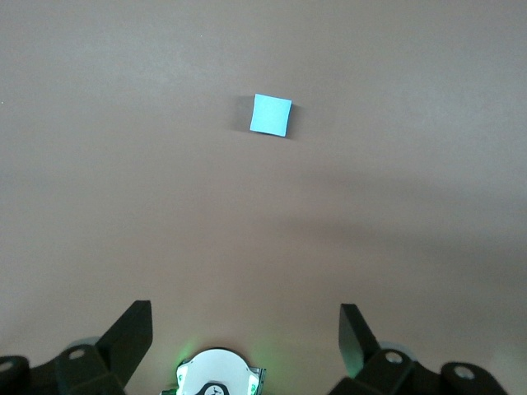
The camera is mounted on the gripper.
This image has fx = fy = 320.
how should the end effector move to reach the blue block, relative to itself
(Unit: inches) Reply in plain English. Estimate: 0.8 inches right, 7.0 inches up and 14.9 inches forward.
